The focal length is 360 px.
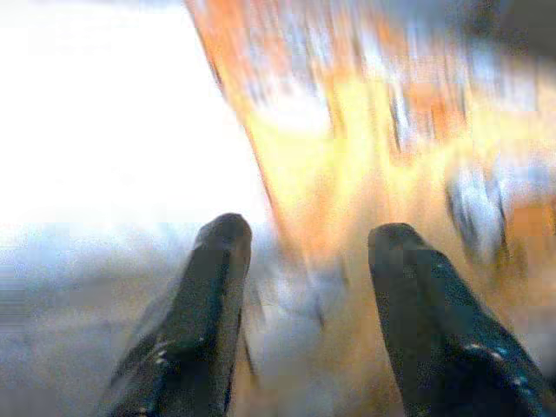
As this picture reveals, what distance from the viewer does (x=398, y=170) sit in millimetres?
421

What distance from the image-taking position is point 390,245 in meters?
0.09

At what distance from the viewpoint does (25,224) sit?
34.1 centimetres

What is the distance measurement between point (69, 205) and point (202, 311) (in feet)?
1.19

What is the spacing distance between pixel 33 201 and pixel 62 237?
51 mm

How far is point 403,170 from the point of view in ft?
1.38

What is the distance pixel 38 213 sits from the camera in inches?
13.73

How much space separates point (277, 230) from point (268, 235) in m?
0.01

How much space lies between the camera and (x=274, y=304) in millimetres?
396

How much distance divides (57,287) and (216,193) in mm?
181

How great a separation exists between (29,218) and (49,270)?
0.06 metres

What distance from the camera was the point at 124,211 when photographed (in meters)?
0.37

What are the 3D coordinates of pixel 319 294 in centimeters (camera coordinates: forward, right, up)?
(39.0, 4.3, -9.3)

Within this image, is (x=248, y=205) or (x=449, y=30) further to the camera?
(x=449, y=30)

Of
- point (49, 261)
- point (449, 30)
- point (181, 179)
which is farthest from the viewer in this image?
point (449, 30)

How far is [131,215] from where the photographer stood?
1.215 ft

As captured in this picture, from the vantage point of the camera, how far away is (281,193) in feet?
1.33

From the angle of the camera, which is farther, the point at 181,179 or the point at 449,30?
the point at 449,30

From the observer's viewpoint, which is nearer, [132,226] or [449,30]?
[132,226]

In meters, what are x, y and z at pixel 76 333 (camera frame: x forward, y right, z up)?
(0.358, -0.207, -0.125)

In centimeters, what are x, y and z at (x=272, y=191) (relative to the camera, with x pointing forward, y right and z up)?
(40.6, -0.9, 2.1)

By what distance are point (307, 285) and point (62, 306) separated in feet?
0.81

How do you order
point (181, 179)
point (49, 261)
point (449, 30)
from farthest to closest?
1. point (449, 30)
2. point (181, 179)
3. point (49, 261)
